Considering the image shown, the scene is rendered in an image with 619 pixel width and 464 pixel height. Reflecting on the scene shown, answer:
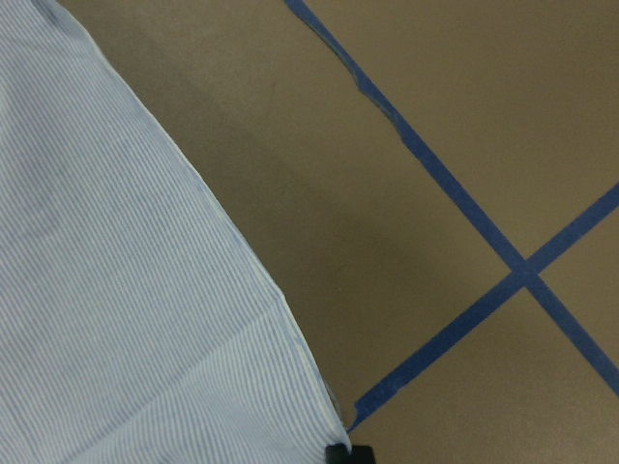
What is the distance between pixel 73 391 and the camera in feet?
0.72

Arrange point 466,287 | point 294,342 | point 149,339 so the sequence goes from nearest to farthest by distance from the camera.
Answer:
point 294,342
point 149,339
point 466,287

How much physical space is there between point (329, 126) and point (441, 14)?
0.332 ft

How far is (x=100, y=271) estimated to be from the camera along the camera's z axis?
234 mm

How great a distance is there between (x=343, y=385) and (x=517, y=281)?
11.1 cm

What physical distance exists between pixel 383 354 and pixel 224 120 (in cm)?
16.1

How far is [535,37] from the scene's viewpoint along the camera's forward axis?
273mm

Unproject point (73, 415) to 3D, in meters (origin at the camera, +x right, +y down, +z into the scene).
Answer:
(-0.116, 0.090, 0.218)

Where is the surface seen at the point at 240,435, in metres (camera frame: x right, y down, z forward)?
(-0.031, 0.091, 0.199)

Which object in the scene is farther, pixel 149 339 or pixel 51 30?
pixel 51 30

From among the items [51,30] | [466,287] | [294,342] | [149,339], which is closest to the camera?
[294,342]

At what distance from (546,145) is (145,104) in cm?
23.7

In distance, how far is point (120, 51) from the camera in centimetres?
27.2

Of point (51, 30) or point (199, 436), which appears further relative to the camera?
point (51, 30)

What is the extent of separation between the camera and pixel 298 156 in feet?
0.85

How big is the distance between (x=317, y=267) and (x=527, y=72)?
0.17 meters

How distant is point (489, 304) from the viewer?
0.801ft

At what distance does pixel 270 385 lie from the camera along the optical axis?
0.20 meters

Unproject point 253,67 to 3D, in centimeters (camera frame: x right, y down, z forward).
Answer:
(-3.4, -9.9, 27.0)

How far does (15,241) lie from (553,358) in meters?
0.29

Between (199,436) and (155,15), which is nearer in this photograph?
(199,436)

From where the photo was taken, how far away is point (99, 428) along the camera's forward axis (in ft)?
0.71

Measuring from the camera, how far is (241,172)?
258 mm
